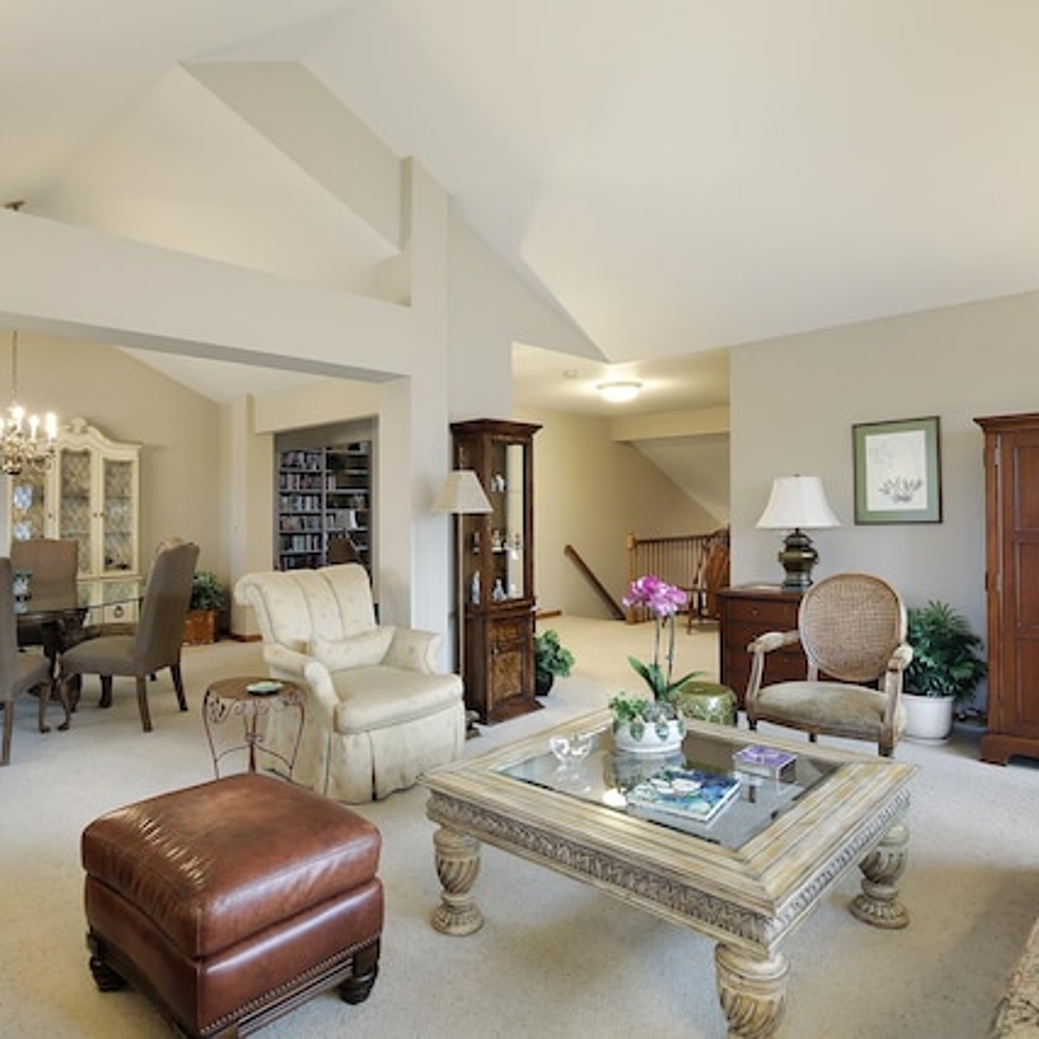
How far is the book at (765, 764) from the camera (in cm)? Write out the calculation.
Edges: (732, 758), (795, 765)
Actual size ≈ 21.2 cm
Size in the image = √((795 - 732)² + (765 - 758)²) = 63 px
Focal length ≈ 750 px
Depth = focal length · actual size / size in the image = 750 · 21.2 / 63 = 252.4 cm
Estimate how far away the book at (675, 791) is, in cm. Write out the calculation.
Edges: (635, 784), (733, 800)
Actual size ≈ 29.4 cm
Size in the image = √((733 - 635)² + (800 - 784)²) = 99 px
Depth = focal length · actual size / size in the image = 750 · 29.4 / 99 = 222.7 cm
